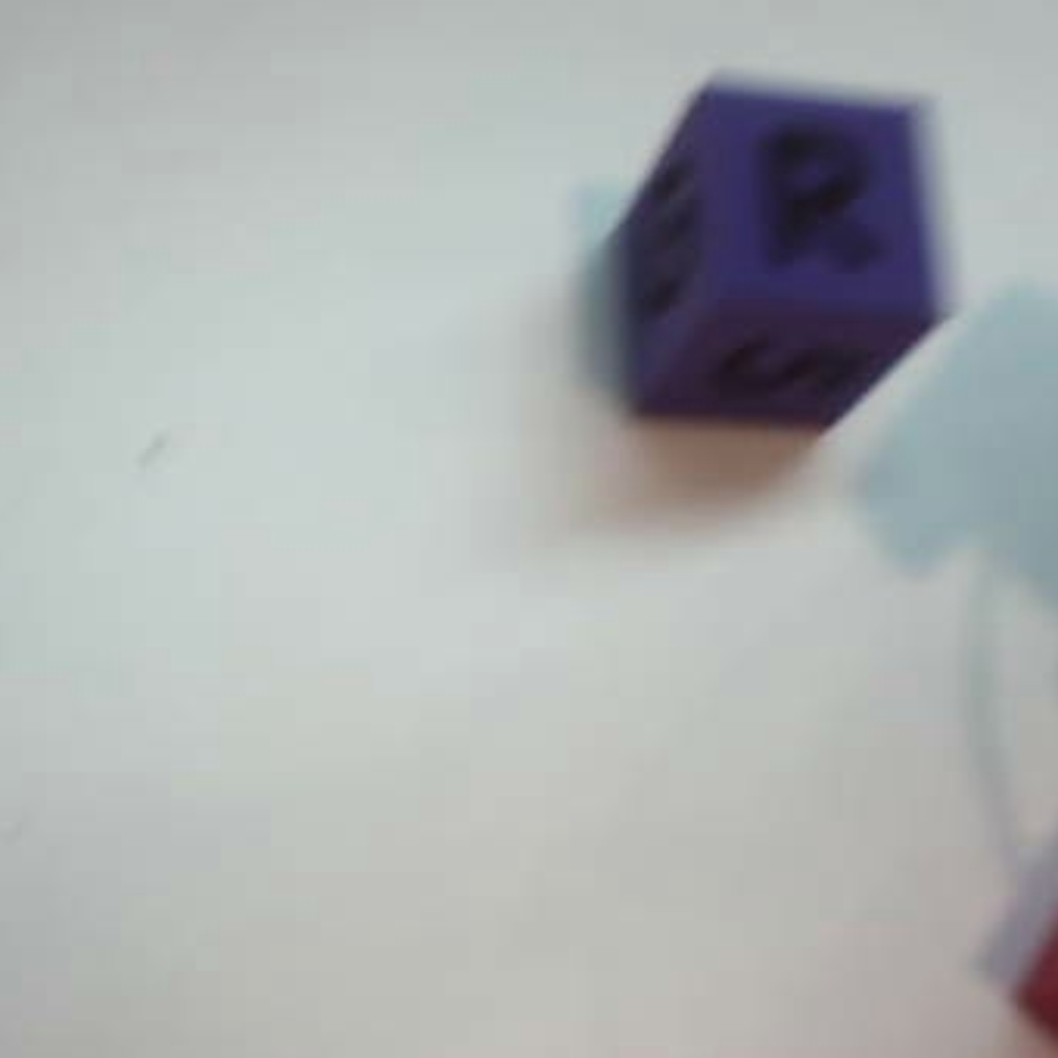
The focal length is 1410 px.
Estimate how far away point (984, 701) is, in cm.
31.6
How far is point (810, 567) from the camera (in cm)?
31.7
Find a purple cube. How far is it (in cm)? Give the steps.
Location: (776, 253)
Endpoints: (768, 418), (790, 95)
Size in the image = √((790 − 768)² + (418 − 95)²) = 324 px
True size ≈ 6.8 cm
Depth = focal length × true size ÷ size in the image = 1410 × 6.8 ÷ 324 = 29.6 cm
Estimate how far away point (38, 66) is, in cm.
31.1
